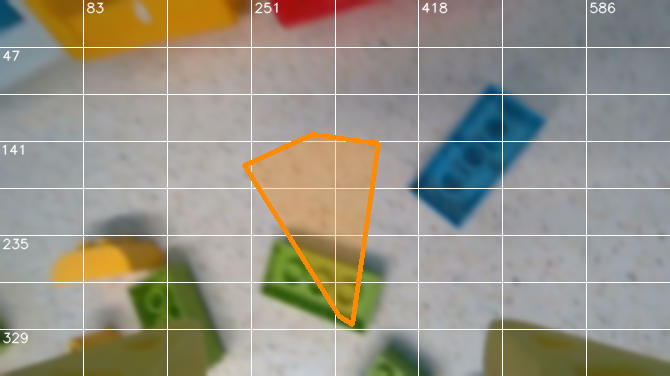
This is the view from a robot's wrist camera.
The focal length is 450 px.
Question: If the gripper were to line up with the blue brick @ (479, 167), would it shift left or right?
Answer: Right

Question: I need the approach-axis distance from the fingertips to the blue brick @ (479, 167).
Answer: 12.2 centimetres

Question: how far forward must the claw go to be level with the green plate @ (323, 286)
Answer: 12.5 centimetres

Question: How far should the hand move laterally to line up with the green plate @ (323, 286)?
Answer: 0.9 centimetres to the left

